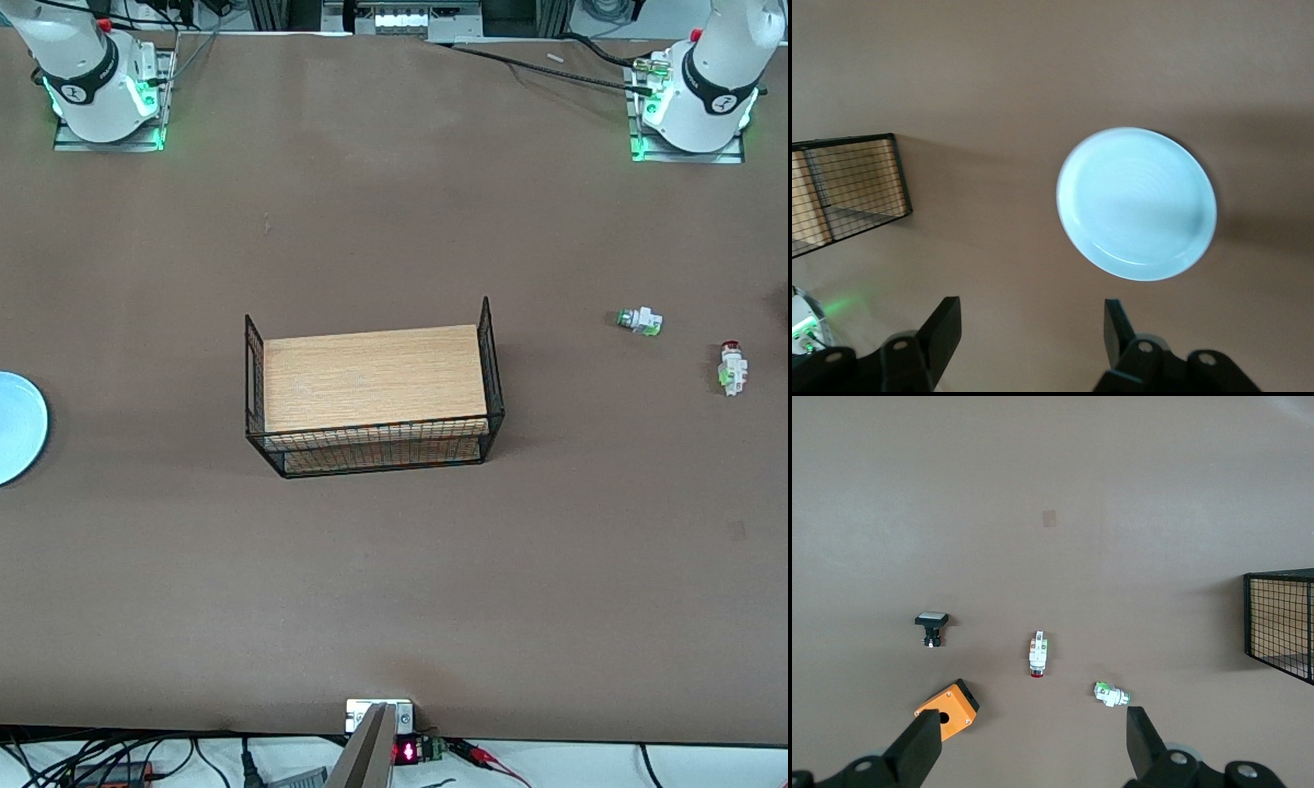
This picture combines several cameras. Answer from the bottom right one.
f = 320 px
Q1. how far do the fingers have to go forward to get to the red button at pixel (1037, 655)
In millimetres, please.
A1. 394mm

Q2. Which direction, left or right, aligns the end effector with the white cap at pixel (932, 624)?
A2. Left

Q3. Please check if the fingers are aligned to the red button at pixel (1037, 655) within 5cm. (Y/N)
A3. N

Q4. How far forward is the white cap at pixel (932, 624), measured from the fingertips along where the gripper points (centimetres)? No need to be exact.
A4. 39cm

